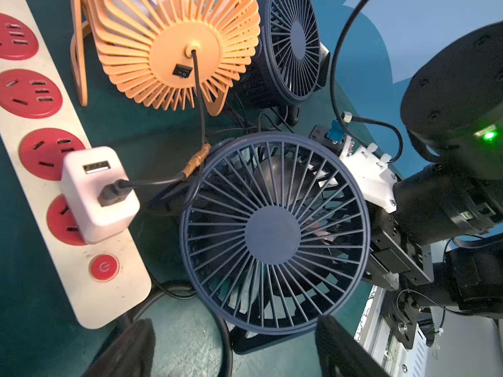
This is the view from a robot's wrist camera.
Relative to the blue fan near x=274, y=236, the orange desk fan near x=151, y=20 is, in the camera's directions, 7.9 cm to the left, 12.9 cm up and 0.2 cm back.
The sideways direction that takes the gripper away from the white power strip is right.
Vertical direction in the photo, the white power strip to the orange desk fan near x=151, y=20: up.
